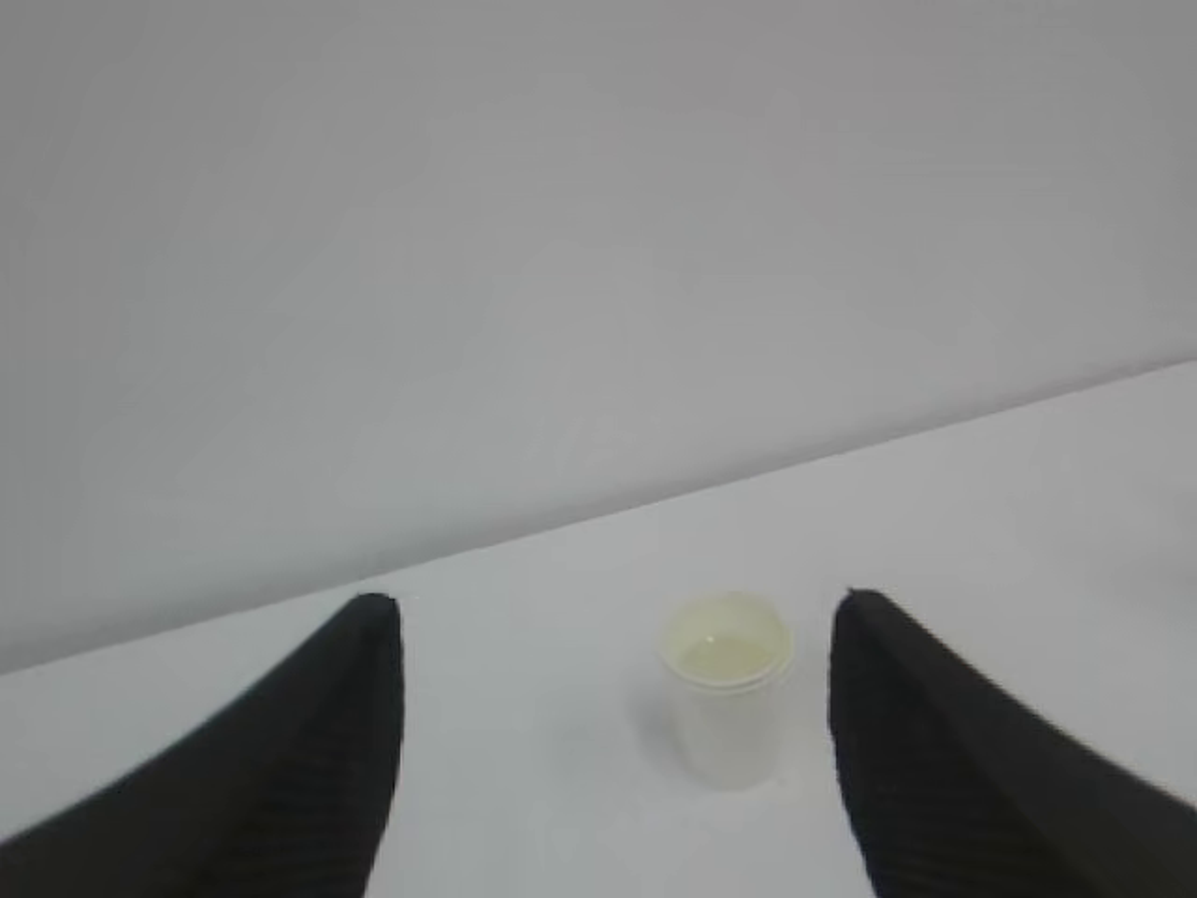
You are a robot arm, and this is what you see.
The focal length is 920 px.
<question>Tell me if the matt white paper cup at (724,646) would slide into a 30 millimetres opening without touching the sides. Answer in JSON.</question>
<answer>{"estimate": false}</answer>
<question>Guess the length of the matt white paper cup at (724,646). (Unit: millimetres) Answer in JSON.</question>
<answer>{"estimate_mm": 99}</answer>
